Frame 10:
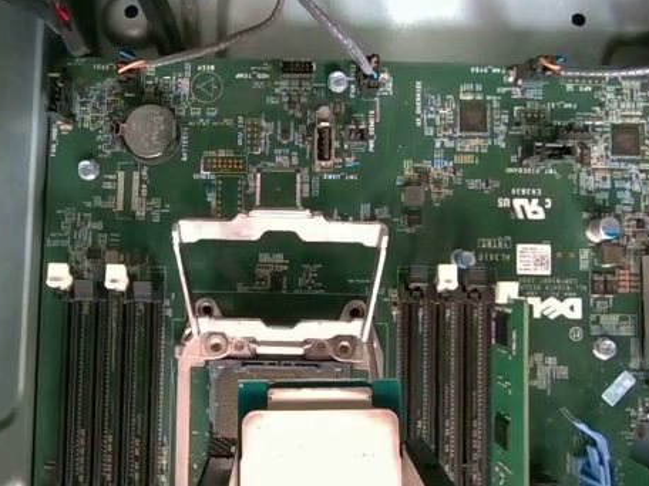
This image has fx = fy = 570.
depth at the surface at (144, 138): 204 mm
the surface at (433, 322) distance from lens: 210 mm
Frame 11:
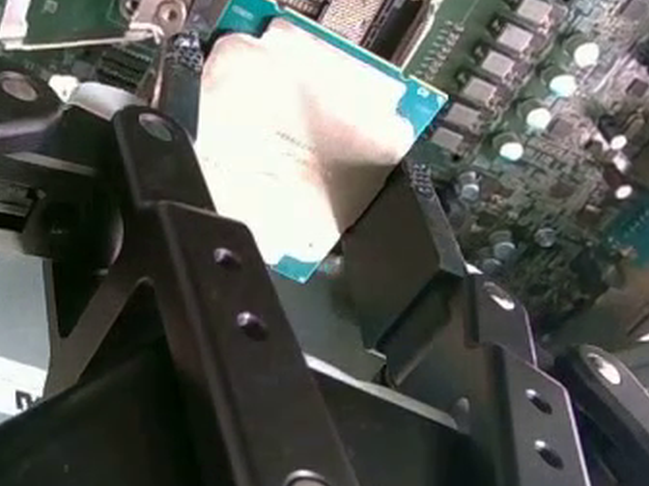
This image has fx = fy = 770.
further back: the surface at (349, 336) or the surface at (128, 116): the surface at (349, 336)
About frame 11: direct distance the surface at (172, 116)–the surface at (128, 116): 12 mm
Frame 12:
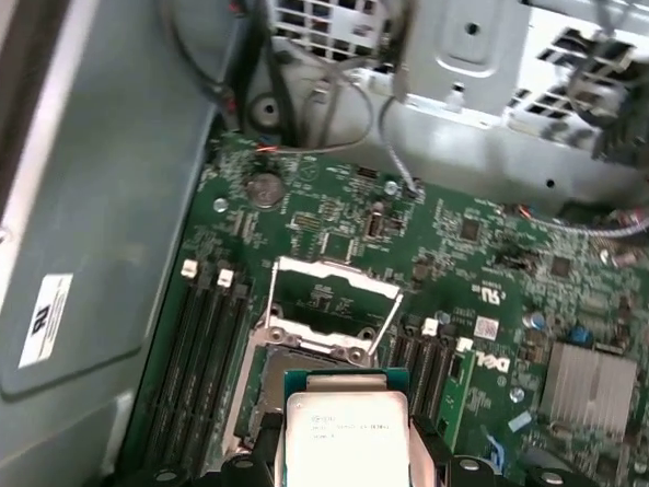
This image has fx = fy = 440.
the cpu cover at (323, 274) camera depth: 201 mm
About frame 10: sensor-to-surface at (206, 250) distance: 210 mm
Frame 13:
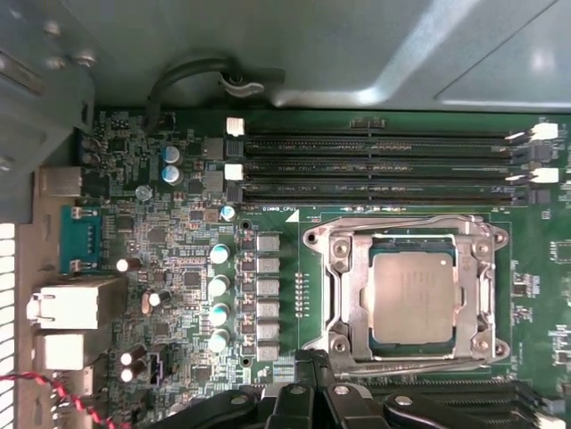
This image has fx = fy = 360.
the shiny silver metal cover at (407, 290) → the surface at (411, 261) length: 14 mm
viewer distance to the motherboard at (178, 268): 171 mm
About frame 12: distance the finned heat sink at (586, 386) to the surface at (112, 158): 264 mm
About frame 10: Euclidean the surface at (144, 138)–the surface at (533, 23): 165 mm
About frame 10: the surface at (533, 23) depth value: 238 mm
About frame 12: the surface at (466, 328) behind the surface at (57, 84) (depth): 149 mm
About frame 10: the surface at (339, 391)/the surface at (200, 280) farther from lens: the surface at (200, 280)
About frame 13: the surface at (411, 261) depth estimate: 166 mm
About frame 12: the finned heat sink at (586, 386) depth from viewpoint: 242 mm
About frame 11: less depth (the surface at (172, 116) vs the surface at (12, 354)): the surface at (172, 116)
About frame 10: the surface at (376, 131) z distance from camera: 216 mm
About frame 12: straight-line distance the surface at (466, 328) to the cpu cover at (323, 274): 104 mm
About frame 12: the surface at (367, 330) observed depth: 249 mm
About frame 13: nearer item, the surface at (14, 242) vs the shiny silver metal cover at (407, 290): the surface at (14, 242)
